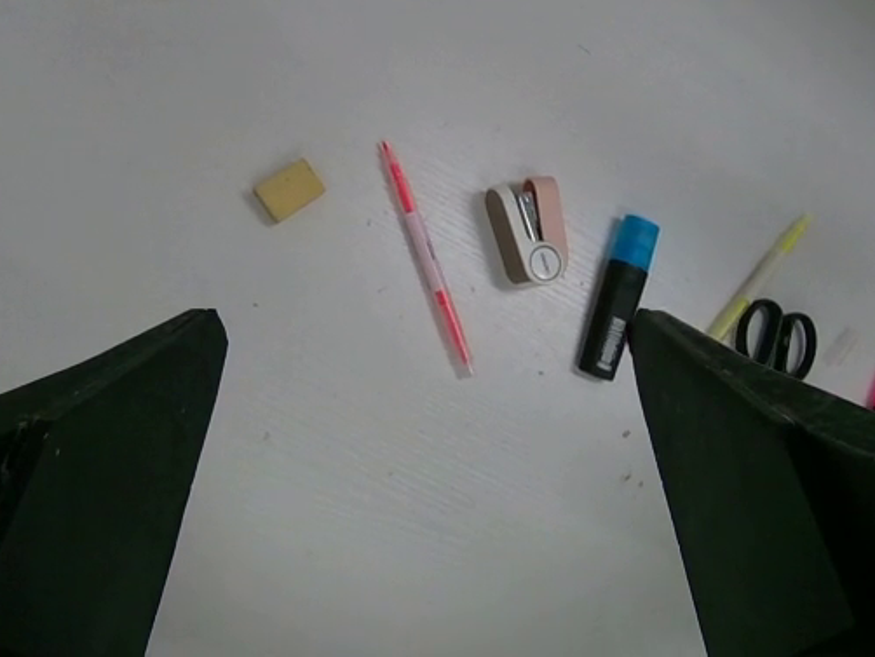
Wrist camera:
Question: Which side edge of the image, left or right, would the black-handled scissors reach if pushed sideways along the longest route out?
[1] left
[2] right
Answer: 1

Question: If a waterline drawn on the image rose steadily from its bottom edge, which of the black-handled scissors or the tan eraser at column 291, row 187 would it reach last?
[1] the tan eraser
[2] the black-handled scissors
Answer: 1

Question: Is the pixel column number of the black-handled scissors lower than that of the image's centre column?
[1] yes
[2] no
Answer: 2

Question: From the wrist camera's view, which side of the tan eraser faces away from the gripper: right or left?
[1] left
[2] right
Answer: 1

